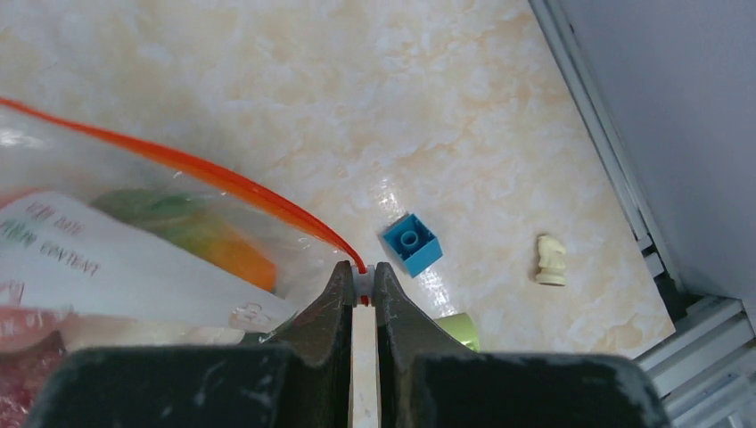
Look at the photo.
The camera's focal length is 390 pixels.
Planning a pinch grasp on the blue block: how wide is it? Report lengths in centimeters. 3.2 centimeters
